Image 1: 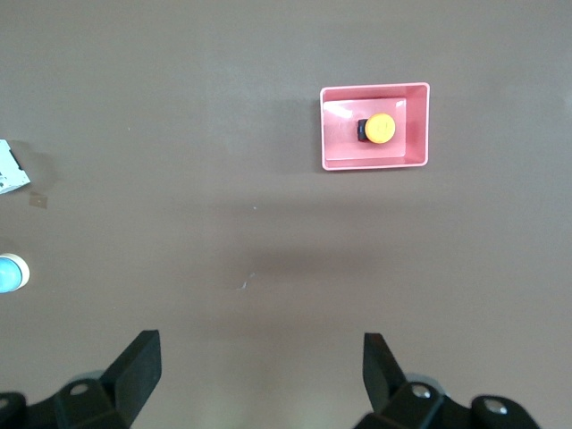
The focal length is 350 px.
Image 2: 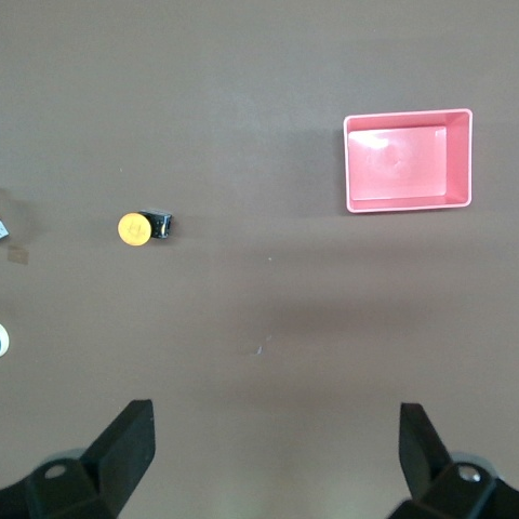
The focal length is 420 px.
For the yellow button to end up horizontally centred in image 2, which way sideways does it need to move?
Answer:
right
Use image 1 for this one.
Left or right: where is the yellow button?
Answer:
right
